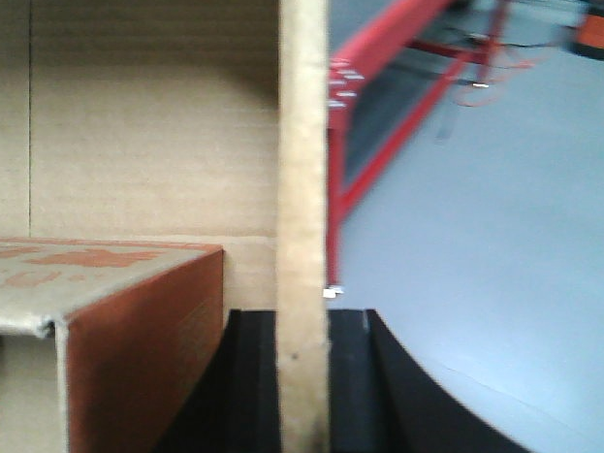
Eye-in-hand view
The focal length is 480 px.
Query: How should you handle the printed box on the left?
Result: Grip it gently by its sides so it doesn't get crushed, and keep clear of the panel beside it.
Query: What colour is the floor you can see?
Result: Grey, slightly bluish
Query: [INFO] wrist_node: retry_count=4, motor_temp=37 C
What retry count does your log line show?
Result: 4 retries
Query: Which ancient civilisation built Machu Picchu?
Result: The Inca
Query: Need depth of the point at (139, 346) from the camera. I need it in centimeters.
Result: 16.9
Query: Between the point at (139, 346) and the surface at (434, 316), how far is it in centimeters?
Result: 101.0
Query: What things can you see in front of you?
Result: There is a printed box, a beige panel with a pale vertical edge, a red metal frame, a grey floor and a black object at the bottom.
